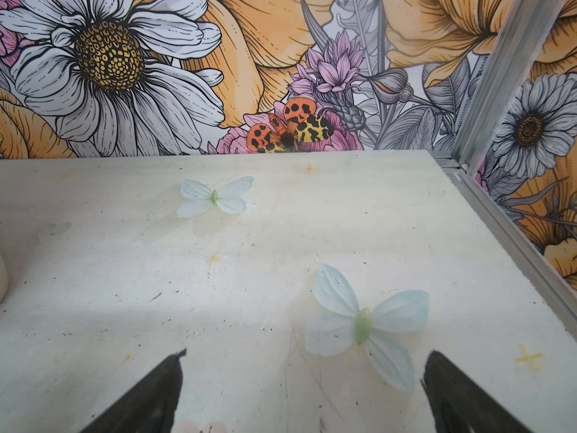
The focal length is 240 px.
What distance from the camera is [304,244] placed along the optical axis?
26.6cm

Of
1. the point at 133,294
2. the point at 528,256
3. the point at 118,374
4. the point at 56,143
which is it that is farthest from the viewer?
the point at 56,143

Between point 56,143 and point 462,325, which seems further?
point 56,143

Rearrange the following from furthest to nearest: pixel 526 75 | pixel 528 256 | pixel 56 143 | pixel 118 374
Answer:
pixel 56 143, pixel 526 75, pixel 528 256, pixel 118 374

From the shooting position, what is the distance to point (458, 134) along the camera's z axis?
41.6 cm

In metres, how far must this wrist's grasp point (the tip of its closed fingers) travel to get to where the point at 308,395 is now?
0.10

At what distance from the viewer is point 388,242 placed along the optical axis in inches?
10.33

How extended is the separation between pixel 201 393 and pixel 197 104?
39.3 centimetres

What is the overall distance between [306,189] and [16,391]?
0.31m

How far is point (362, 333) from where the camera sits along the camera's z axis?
0.634 ft

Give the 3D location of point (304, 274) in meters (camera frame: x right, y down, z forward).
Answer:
(0.016, 0.054, 0.239)

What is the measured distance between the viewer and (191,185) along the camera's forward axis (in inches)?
14.23

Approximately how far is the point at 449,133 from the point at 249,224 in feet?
1.28

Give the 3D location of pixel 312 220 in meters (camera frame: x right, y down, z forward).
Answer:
(0.030, 0.005, 0.296)

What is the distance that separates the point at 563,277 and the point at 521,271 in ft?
0.32

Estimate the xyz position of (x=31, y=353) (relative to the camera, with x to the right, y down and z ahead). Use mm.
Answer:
(-203, 101, 200)

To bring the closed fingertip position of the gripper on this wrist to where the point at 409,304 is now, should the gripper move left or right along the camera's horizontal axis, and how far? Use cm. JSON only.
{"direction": "right", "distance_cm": 10.3}

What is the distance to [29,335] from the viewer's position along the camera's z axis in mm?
211

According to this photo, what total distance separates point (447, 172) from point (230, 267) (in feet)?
1.21

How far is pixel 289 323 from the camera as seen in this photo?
203 millimetres

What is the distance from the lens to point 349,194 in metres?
0.33

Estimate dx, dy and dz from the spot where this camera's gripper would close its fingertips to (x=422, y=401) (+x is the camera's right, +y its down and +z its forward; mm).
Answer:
(87, 64, 65)

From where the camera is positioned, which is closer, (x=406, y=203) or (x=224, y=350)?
(x=224, y=350)

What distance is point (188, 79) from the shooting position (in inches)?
15.71

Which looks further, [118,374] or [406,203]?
[406,203]

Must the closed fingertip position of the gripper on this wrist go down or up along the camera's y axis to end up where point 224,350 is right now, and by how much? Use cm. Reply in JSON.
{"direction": "down", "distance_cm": 4.4}

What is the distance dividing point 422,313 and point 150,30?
476 millimetres
